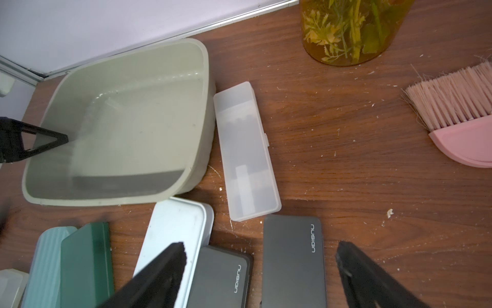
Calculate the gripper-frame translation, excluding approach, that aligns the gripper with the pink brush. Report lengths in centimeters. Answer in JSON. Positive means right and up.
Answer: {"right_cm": 24.4, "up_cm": 4.9}
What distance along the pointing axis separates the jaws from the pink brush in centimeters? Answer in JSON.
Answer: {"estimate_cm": 15.5}
